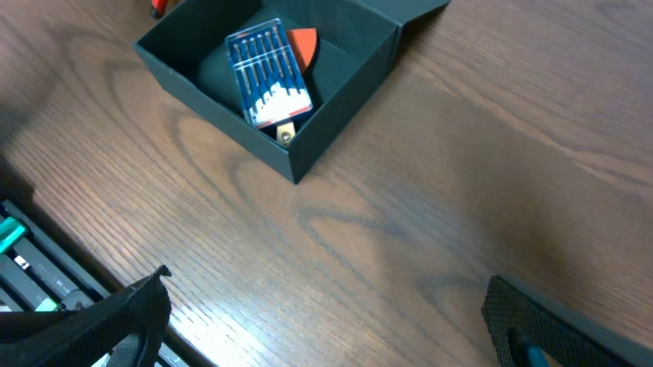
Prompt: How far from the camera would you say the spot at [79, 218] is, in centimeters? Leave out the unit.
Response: 33.7

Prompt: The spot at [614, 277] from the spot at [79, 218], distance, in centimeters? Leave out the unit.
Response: 53.9

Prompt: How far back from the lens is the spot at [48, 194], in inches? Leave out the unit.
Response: 13.6

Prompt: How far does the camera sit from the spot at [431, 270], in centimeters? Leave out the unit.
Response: 32.2

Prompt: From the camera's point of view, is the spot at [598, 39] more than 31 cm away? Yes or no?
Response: yes

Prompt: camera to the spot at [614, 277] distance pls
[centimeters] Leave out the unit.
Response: 32.0

